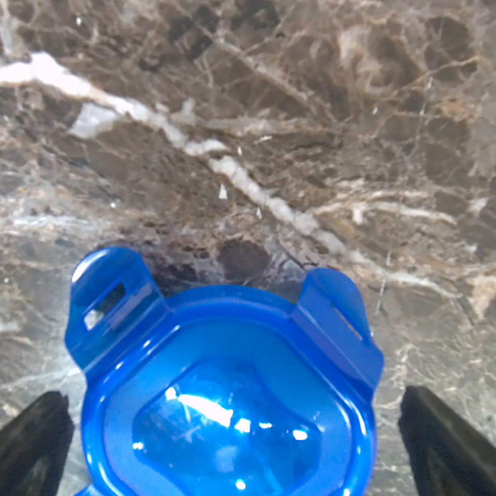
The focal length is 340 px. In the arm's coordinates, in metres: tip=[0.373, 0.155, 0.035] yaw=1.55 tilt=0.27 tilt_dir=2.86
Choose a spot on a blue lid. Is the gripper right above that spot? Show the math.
Blue lid: pixel (231, 428)
Spot straight below the gripper: (236, 408)
Offset right in the picture ≈ -0.002 m
Offset up in the picture ≈ -0.006 m
Picture right, in the arm's axes = (cos(yaw), sin(yaw)) = (cos(1.55), sin(1.55)) = (0.021, 1.000)
Picture up, in the arm's axes = (-sin(yaw), cos(yaw)) = (-1.000, 0.021)
Move = offset right * picture right + offset up * picture up = -0.002 * (0.021, 1.000) + (-0.006) * (-1.000, 0.021) = (0.006, -0.002) m
Target = tip + move = (0.373, 0.155) + (0.006, -0.002) = (0.379, 0.153) m
Distance to move = sqrt(0.006^2 + (-0.002)^2) = 0.006 m
Lined up (within 0.02 m)? 0.006 < 0.02, so yes
